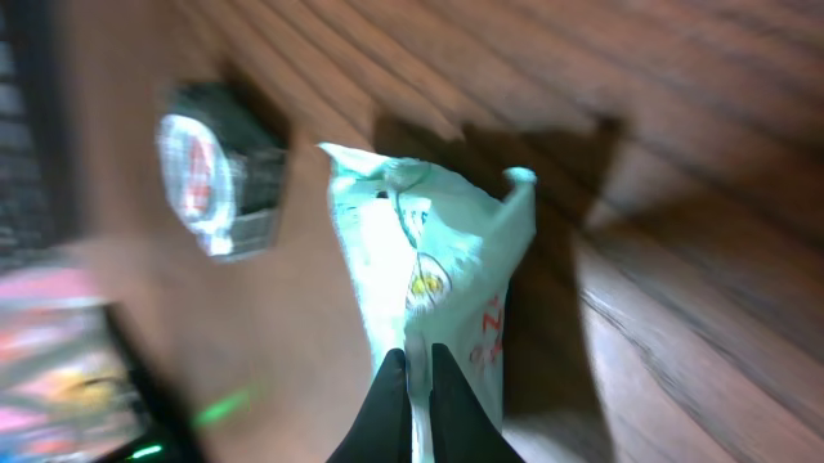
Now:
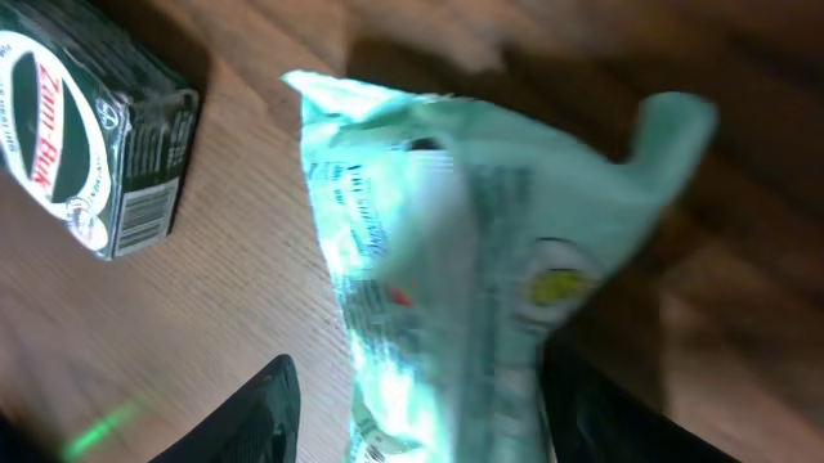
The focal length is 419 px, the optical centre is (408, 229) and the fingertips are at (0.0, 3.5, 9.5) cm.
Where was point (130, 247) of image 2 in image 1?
[246, 254]
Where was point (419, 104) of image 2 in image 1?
[388, 168]
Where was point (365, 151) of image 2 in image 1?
[359, 197]
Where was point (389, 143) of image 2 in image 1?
[370, 192]
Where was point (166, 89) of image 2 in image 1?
[267, 150]
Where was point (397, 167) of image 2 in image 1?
[370, 209]
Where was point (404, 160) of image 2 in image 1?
[373, 204]
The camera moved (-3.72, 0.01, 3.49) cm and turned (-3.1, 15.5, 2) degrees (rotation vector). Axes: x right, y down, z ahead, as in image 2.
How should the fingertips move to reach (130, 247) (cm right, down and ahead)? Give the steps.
Match in image 1: (246, 254)
Lens distortion: small, but the parallax is too slight for a reliable depth
Depth by eye ~ 14.0 cm
Right of the camera = (x - centre x) * depth / focal length = (130 - 408) * 14.0 / 419 = -9.3 cm
Down from the camera = (y - centre y) * depth / focal length = (247 - 229) * 14.0 / 419 = 0.6 cm
Offset = (right, down, depth) - fingertips = (-9.3, 0.6, 14.0) - (0.0, 3.5, 9.5) = (-9.3, -2.9, 4.5) cm
Would closing now pinch that exact spot? no
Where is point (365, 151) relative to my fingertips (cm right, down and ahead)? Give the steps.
Match in image 1: (359, 197)
Lens distortion: small
Corrected for the turn = (359, 197) rotated by (3.1, -15.5, -2) degrees = (235, 175)
Disparity in x = 235 - 365 = -130 px
Pixels from centre = 235 - 408 = -173 px
Depth = (focal length * move right - pixels from centre * move ahead) / disparity = (419 * (-3.72) - (-173) * 3.49) / (-130) = (-1558.68 - (-603.77)) / (-130) = -954.91 / (-130) = 7.3 cm
Right of the camera = (x - centre x) * depth / focal length = (365 - 408) * 7.3 / 419 = -0.7 cm
Down from the camera = (y - centre y) * depth / focal length = (151 - 229) * 7.3 / 419 = -1.4 cm
Offset = (right, down, depth) - fingertips = (-0.7, -1.4, 7.3) - (0.0, 3.5, 9.5) = (-0.7, -4.9, -2.2) cm
Would closing now pinch that exact spot? no
